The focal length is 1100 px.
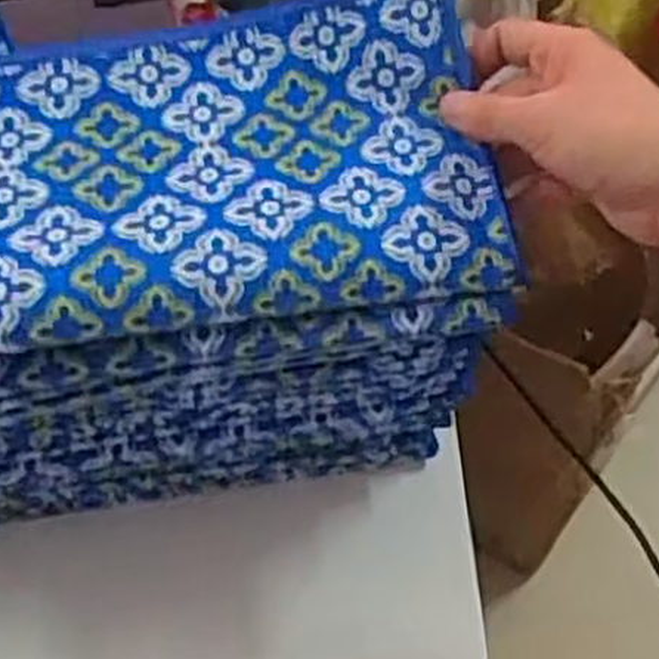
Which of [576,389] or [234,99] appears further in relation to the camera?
[576,389]

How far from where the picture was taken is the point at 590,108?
39.0 cm

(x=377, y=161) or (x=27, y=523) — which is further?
(x=27, y=523)

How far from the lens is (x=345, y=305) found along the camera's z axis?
412 millimetres

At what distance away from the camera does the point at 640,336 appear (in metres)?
1.05

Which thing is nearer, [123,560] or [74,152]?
[74,152]

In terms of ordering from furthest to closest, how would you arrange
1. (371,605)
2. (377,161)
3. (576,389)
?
(576,389) > (371,605) > (377,161)

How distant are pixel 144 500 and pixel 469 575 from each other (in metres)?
0.15

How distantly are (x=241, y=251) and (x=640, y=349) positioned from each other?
2.391 ft

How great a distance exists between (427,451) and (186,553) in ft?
0.40

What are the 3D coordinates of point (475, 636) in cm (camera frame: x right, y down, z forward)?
(6.6, 13.5, 51.4)

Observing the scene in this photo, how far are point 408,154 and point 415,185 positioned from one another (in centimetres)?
1.7

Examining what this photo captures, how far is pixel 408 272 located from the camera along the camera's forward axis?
41.2 centimetres

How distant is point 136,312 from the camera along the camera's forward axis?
40.1cm

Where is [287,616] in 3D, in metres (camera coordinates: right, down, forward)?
(-0.018, 0.129, 0.531)

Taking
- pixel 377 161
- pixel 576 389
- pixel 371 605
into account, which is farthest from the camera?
pixel 576 389

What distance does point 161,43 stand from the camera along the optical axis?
46.6 centimetres

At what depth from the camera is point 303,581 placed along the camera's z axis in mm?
538

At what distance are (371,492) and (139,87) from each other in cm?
22.3

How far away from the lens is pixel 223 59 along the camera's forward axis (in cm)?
46.5

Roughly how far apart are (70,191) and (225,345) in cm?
8.7

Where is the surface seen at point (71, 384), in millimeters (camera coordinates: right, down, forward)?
(-94, 19, 423)

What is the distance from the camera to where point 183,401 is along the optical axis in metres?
0.45
